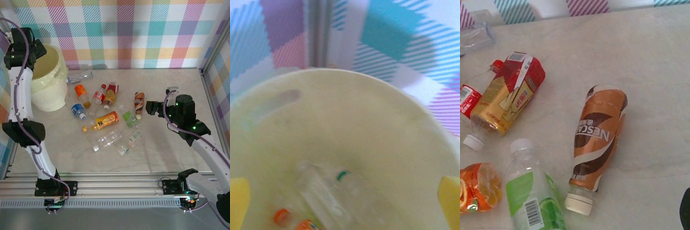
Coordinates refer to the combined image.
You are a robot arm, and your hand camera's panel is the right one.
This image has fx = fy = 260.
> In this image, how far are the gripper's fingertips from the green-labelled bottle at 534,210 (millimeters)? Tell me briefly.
The gap from the gripper tips to the green-labelled bottle at 534,210 is around 211 millimeters.
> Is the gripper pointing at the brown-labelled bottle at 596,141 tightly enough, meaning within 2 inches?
No
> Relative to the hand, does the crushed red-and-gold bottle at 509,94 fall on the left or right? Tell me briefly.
From the hand's current position, the crushed red-and-gold bottle at 509,94 is to the left.
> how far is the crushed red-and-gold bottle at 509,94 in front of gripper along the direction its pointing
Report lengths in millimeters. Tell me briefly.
The approach-axis offset between the TCP and the crushed red-and-gold bottle at 509,94 is 311 millimeters.
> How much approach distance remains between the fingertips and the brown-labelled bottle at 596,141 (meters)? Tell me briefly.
The approach-axis offset between the TCP and the brown-labelled bottle at 596,141 is 0.198 meters.
